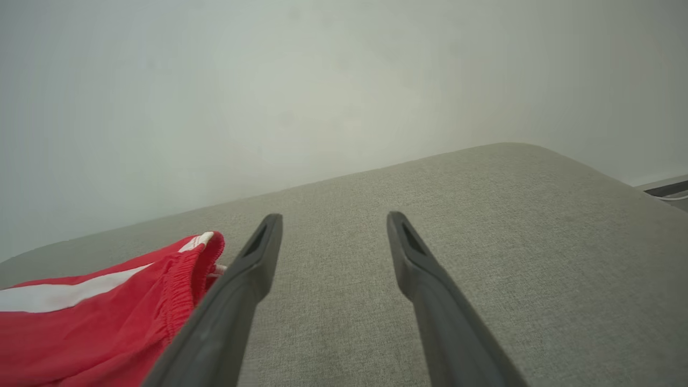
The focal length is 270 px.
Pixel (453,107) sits 0.51 metres from the camera.
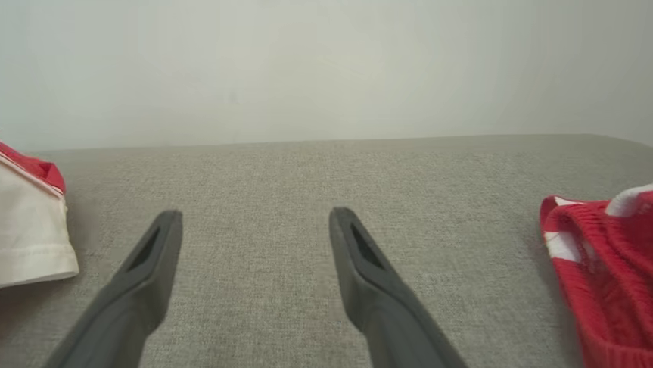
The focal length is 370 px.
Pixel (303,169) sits 0.30 metres from the camera.
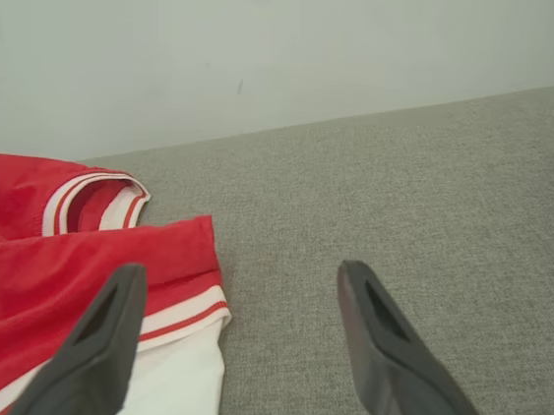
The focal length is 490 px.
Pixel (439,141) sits 0.33 metres from the camera.
